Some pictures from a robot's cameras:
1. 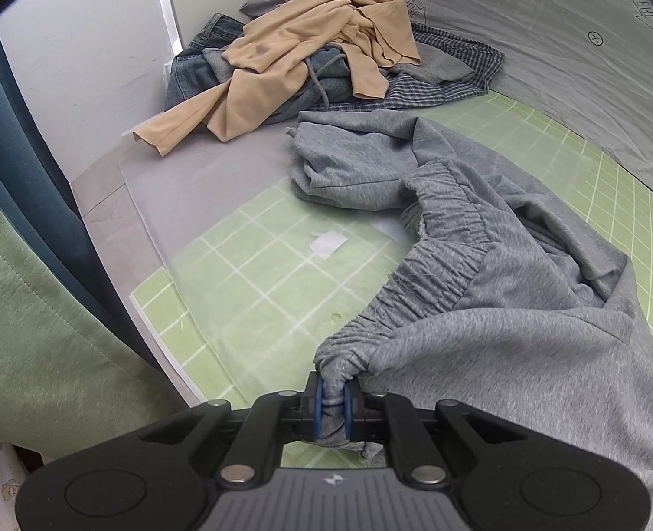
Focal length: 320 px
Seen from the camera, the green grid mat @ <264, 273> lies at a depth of 0.26 metres.
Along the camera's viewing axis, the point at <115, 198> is 0.35 metres out.
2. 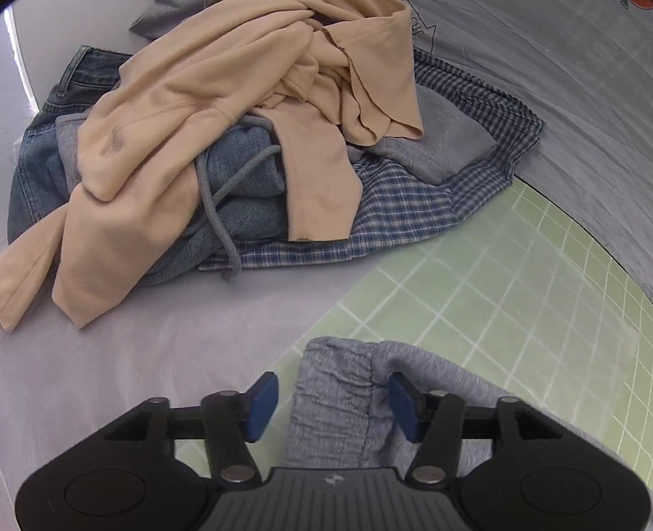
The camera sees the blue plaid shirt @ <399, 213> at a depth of 0.27 metres.
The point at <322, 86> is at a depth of 0.25 metres.
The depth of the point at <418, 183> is 0.28 metres.
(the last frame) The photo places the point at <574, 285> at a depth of 0.26 metres.
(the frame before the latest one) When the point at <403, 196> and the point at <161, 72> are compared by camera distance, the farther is the point at <161, 72>.
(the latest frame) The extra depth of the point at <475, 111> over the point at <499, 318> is 0.12 metres.
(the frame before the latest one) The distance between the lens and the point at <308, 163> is 0.31 metres.
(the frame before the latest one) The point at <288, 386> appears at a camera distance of 0.20 metres.
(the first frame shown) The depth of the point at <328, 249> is 0.27 metres.
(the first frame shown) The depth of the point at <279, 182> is 0.33 metres.
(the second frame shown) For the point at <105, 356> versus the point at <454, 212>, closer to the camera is the point at <105, 356>.
